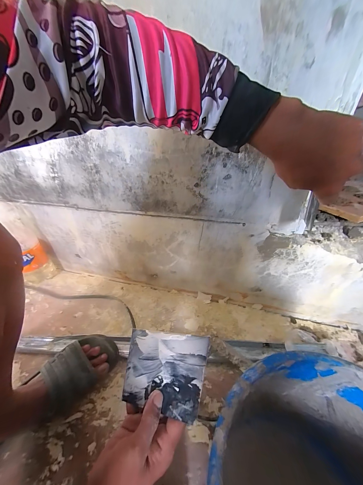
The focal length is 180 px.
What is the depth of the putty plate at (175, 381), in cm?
26.5
